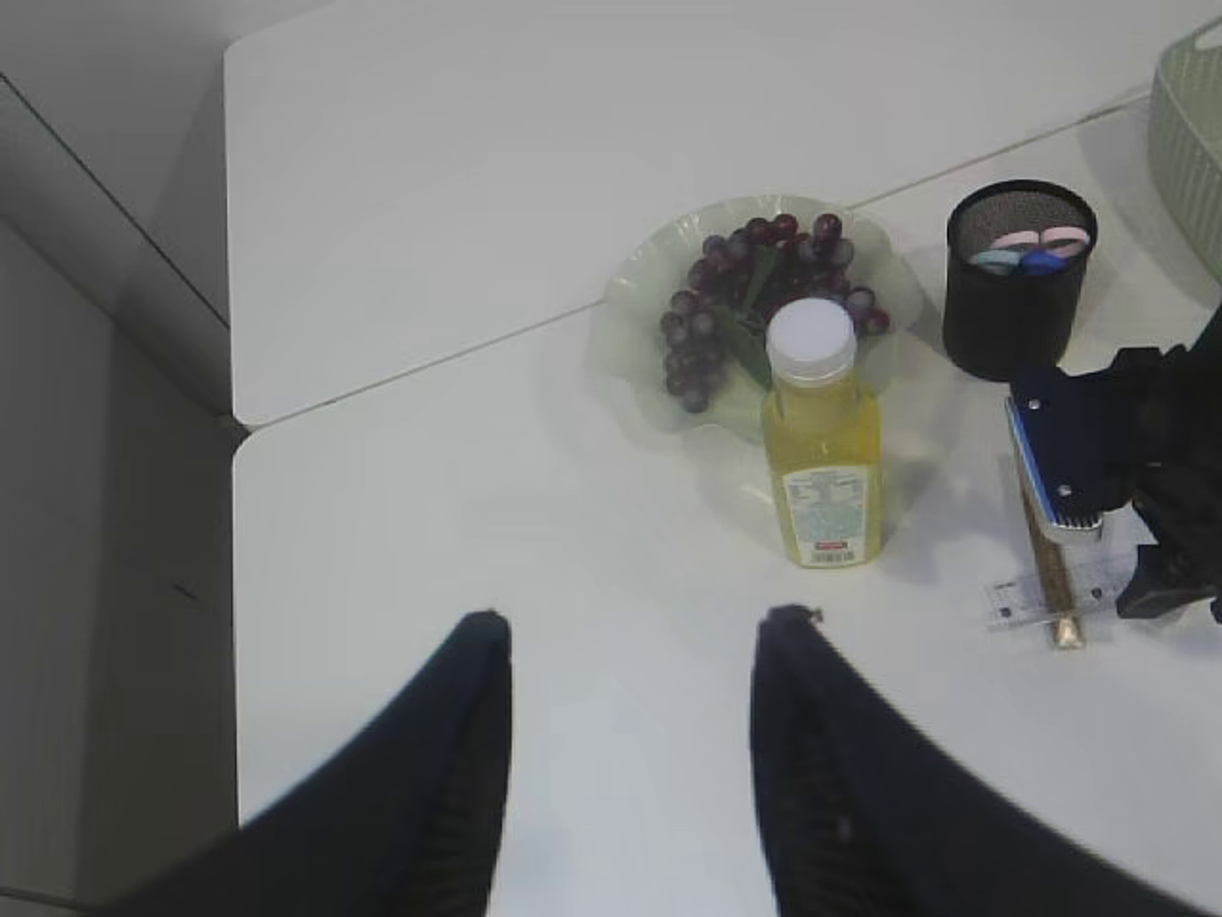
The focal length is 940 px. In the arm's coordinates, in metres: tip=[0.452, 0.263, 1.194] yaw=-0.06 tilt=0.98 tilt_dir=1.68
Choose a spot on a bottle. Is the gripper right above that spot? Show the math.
Bottle: at (821, 421)
Where the gripper would land: below the image
Gap right in the image ≈ 0.034 m
Gap up in the image ≈ 0.218 m
Image right, in the arm's axes = (cos(yaw), sin(yaw)) = (cos(-0.06), sin(-0.06)) = (0.998, -0.060)
Image up, in the arm's axes = (-sin(yaw), cos(yaw)) = (0.060, 0.998)
Move = gap right * image right + gap up * image up = 0.034 * (0.998, -0.060) + 0.218 * (0.060, 0.998) = (0.047, 0.216) m
New position = tip + move = (0.452, 0.263) + (0.047, 0.216) = (0.499, 0.479) m
Length of the move = sqrt(0.047^2 + 0.216^2) = 0.221 m
Lined up (within 0.02 m)? 0.221 >= 0.02, so no
